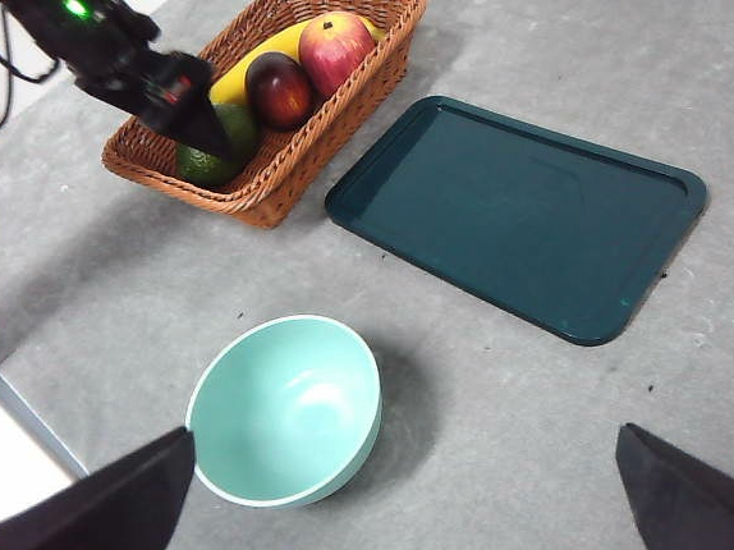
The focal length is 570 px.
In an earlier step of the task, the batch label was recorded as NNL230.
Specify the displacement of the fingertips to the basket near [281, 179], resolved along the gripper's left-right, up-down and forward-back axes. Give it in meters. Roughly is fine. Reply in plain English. Roughly 0.10 m to the left, 0.00 m up and 0.35 m forward.
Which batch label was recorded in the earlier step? The recorded batch label was NNL230.
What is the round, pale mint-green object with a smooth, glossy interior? It is a bowl.
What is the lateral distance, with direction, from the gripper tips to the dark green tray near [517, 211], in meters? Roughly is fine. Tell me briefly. Just about 0.09 m to the right.
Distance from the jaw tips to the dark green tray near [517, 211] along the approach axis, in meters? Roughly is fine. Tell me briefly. About 0.34 m.
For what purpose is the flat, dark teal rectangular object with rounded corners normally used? It is normally used for carrying or serving food and other items.
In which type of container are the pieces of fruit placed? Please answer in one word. Basket
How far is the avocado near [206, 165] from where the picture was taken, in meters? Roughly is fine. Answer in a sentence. I'd estimate 0.50 m.
